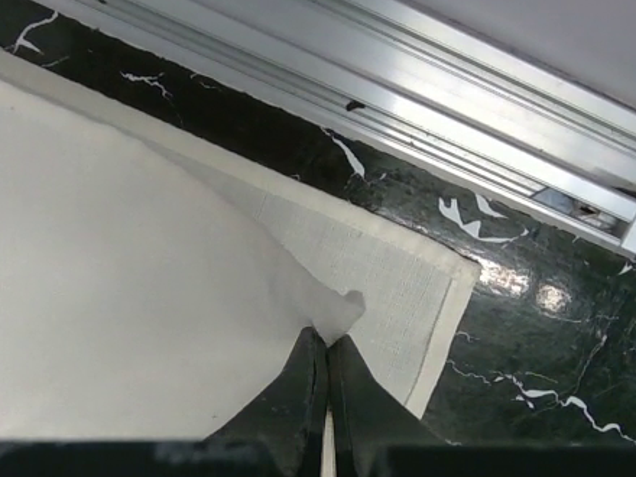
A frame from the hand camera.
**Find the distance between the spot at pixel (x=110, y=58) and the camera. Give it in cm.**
Maybe 22.1 cm.

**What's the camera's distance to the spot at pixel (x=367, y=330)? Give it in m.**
Roughly 0.222 m.

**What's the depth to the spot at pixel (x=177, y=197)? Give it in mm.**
Around 190 mm.

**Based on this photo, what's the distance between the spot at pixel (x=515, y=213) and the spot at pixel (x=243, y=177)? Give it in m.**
I'd say 0.111 m.

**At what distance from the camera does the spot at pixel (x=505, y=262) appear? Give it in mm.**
The depth is 235 mm.

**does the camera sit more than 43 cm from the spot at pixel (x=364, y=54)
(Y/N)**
N

